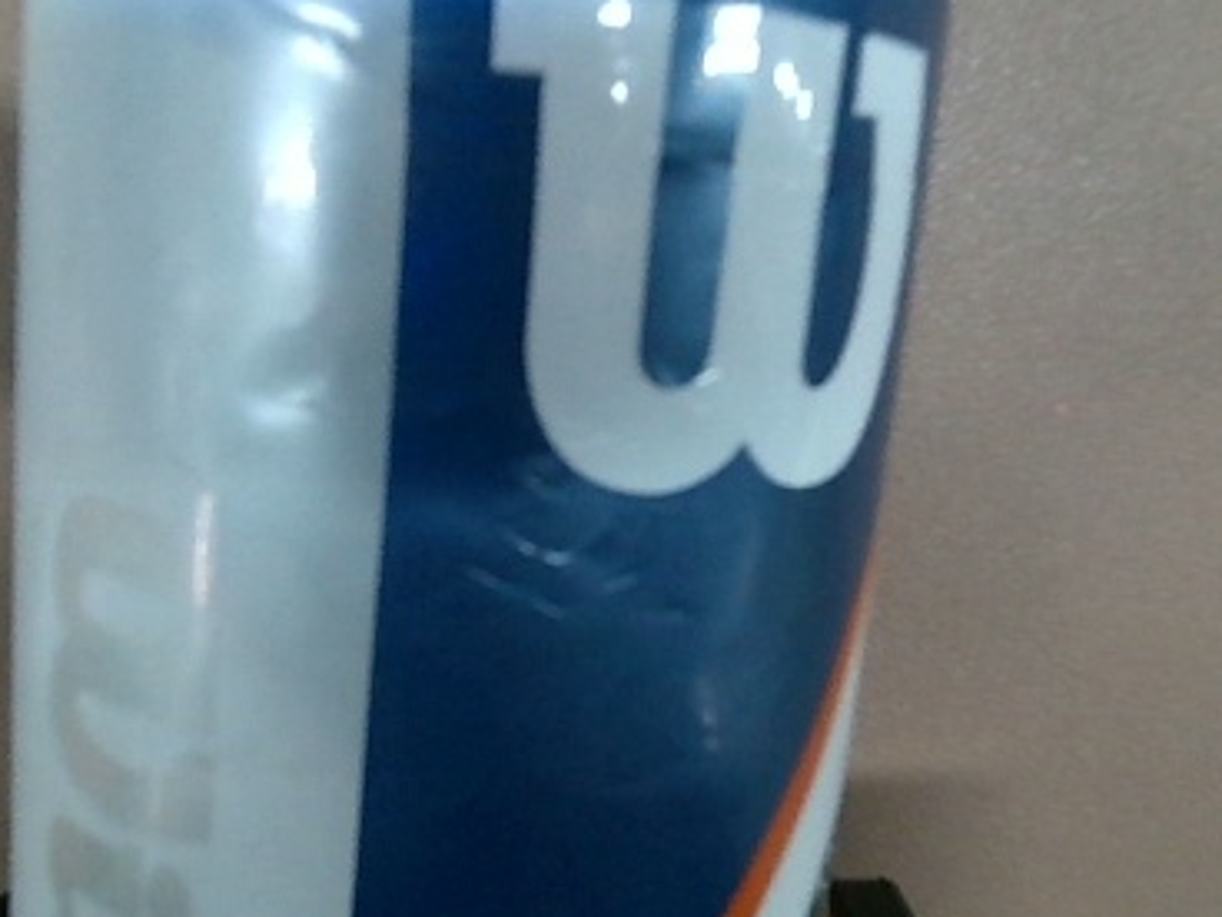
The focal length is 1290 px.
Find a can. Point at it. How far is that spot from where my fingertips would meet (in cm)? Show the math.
Where the fingertips would meet: pixel (454, 908), depth: about 16.4 cm
Can: pixel (483, 18), depth: about 8.4 cm
Forward = object depth - fingertip depth = 8.4 - 16.4 = -8.0 cm
Right of the fingertips: about 0.7 cm
Down from the fingertips: about -8.7 cm
Total distance = sqrt(forward^2 + right^2 + down^2) = sqrt((-8.0)^2 + 0.7^2 + (-8.7)^2) = 11.8 cm
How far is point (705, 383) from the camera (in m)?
0.094
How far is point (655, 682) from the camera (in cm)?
9.7
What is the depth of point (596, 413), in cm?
9.2
